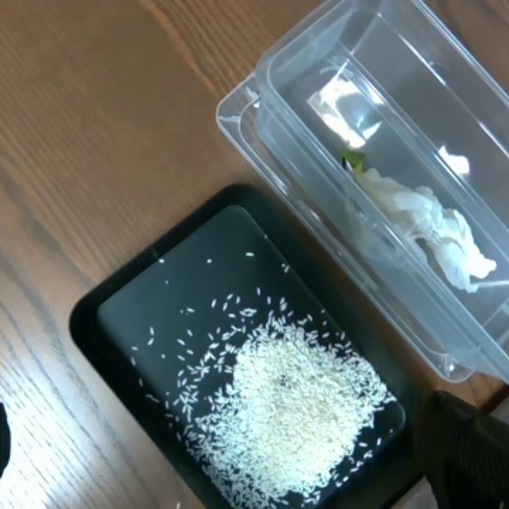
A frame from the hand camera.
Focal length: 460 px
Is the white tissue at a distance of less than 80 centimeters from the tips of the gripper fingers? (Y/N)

Y

